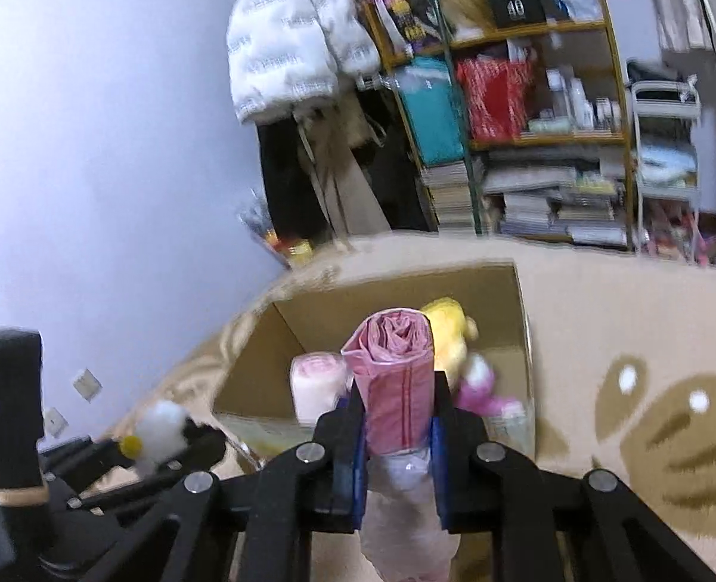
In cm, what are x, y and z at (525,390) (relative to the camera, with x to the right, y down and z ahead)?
(15.0, 9.1, 30.0)

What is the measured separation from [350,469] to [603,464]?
0.841ft

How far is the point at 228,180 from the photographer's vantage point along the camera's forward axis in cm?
130.1

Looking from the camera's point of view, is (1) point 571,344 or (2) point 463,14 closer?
(1) point 571,344

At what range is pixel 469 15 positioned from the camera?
804 millimetres

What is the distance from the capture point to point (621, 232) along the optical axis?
890mm

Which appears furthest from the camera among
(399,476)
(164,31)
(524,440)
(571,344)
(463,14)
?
(164,31)

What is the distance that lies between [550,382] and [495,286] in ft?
0.358

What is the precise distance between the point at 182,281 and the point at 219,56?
2.888 ft

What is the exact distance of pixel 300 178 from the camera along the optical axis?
1.184 m

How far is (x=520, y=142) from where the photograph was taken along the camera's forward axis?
927 mm

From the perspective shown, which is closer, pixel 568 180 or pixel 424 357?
pixel 424 357

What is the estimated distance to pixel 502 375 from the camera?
323 millimetres

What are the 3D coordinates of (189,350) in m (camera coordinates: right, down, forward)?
(-0.651, 0.227, 1.297)

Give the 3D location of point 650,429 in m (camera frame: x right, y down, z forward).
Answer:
(0.235, 0.116, 0.215)

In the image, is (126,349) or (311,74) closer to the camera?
(311,74)

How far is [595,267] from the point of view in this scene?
15.82 inches

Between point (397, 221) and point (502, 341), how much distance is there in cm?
104.8

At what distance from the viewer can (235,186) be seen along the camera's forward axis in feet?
4.350

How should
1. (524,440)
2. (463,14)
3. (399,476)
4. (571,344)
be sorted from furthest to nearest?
1. (463,14)
2. (571,344)
3. (524,440)
4. (399,476)

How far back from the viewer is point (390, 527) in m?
0.088

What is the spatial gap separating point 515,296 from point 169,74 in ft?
4.541

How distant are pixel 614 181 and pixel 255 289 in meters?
1.352
